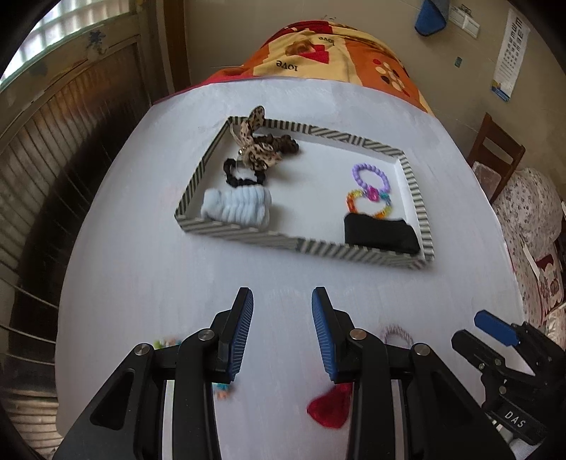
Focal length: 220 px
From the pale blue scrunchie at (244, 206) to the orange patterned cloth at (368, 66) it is fifty-eight centimetres.
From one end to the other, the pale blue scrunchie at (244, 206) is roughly eight centimetres.
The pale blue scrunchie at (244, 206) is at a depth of twenty-four centimetres.
